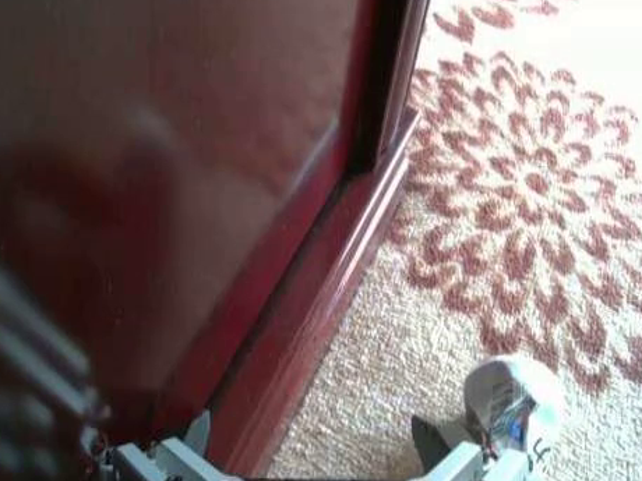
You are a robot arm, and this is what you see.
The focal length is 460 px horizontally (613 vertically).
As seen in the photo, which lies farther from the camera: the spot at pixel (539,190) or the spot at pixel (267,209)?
Looking at the spot at pixel (539,190) and the spot at pixel (267,209), the one further back is the spot at pixel (539,190).
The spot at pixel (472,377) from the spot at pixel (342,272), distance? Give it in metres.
The vector from the spot at pixel (472,377) to the spot at pixel (342,272) has a length of 0.089m.
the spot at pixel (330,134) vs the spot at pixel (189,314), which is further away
Of the spot at pixel (330,134) and the spot at pixel (189,314), the one farther from the camera is the spot at pixel (330,134).
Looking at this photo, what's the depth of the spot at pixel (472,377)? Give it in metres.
The spot at pixel (472,377) sits 0.270m from the camera.
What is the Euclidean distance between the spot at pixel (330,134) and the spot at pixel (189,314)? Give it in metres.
The spot at pixel (189,314) lies at a distance from the spot at pixel (330,134) of about 0.106m.
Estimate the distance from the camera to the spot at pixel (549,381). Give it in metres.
The spot at pixel (549,381) appears at a camera distance of 0.254m.
